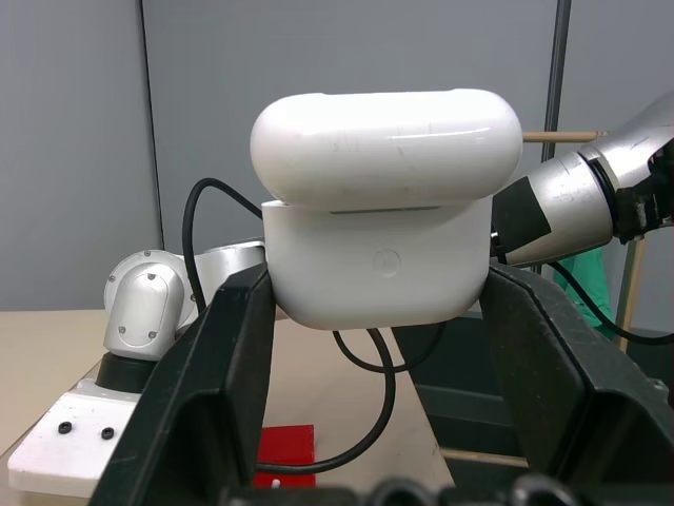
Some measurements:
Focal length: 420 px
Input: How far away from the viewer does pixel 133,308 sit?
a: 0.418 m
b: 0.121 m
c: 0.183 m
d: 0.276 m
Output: d: 0.276 m
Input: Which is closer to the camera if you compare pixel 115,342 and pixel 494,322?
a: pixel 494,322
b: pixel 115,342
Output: a: pixel 494,322
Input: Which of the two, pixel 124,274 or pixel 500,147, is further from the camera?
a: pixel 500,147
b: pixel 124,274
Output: b: pixel 124,274
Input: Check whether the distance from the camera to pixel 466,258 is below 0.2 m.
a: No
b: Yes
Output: b: Yes
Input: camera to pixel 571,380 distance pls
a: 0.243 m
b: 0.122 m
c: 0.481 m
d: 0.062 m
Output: d: 0.062 m
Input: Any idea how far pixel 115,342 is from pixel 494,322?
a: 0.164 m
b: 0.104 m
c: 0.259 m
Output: c: 0.259 m
